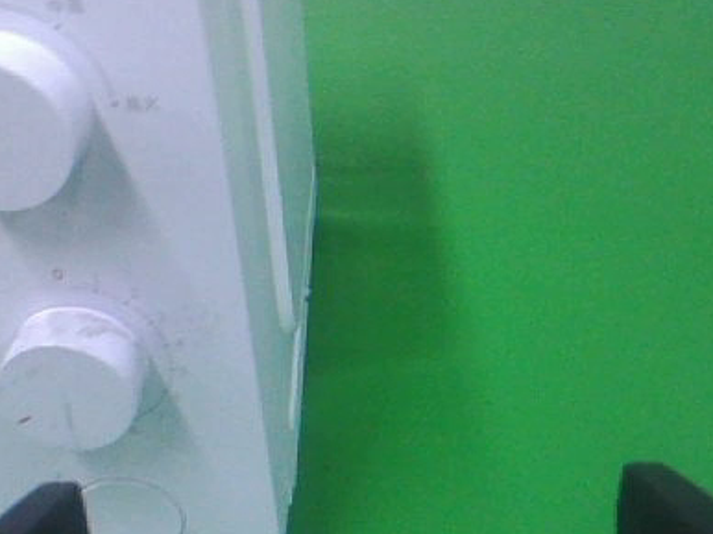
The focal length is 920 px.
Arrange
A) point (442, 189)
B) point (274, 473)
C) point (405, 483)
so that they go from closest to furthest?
point (274, 473) < point (405, 483) < point (442, 189)

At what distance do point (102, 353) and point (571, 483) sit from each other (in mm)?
203

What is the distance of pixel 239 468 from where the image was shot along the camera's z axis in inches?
10.73

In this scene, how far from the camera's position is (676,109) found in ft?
2.157

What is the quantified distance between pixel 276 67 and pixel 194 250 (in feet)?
0.348

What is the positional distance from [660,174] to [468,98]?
0.160 m

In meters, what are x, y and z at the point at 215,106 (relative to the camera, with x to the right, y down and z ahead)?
(-0.033, -0.037, 0.214)

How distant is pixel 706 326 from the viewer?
442mm

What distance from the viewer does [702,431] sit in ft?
1.249

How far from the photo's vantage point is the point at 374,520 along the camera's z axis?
0.338m

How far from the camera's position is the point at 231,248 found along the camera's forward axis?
0.767ft

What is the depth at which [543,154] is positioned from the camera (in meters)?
0.602

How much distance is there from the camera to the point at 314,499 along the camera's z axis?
34.6cm

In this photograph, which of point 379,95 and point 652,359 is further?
point 379,95

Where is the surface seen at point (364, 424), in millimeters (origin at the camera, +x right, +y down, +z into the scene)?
(3, 66, 383)

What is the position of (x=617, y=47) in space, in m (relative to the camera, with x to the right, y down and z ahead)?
(0.212, -0.178, 0.764)

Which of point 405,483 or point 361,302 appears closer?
point 405,483

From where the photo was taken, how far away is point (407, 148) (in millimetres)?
608

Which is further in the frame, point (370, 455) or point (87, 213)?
point (370, 455)

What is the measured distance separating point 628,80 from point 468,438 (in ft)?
1.383

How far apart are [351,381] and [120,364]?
18.3cm

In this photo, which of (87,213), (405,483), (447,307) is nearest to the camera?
(87,213)

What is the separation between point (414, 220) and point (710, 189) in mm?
181
